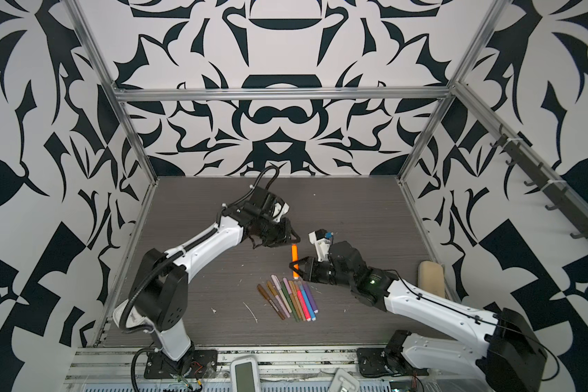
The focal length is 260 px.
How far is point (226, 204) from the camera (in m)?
0.67
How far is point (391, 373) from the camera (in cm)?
72.5
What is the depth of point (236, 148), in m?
1.15
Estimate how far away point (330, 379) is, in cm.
73.2
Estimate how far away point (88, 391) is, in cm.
71.2
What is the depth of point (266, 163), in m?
1.22
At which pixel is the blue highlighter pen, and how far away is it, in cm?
(313, 318), 82.4 cm
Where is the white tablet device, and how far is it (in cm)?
(247, 382), 68.7 cm
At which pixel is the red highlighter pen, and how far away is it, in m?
(298, 289), 0.882 m
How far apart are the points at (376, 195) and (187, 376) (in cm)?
99.7
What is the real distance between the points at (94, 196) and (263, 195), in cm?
59.1
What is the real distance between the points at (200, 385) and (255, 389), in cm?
15.2
